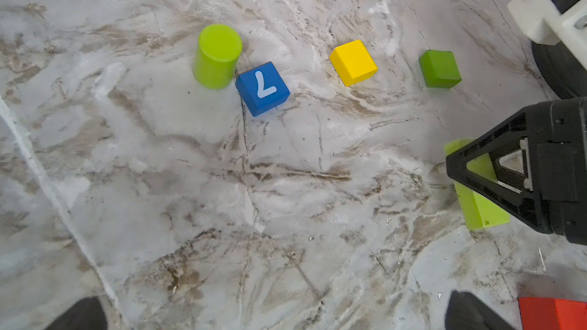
If I'm looking into the lens and want the yellow cube at (351, 61) moved next to the lime green wooden cylinder at (217, 55), do I move it to my left or right?
Right
Which way would a fan aimed from the darker green cube at (440, 68) at the yellow cube at (351, 61) push the air, left or right as seen by the camera?
Left
A box must be placed so both the darker green cube at (440, 68) and the lime green wooden cylinder at (217, 55) are to its left in the image. Which one should it sit just beside, the lime green wooden cylinder at (217, 55) or the darker green cube at (440, 68)?
The darker green cube
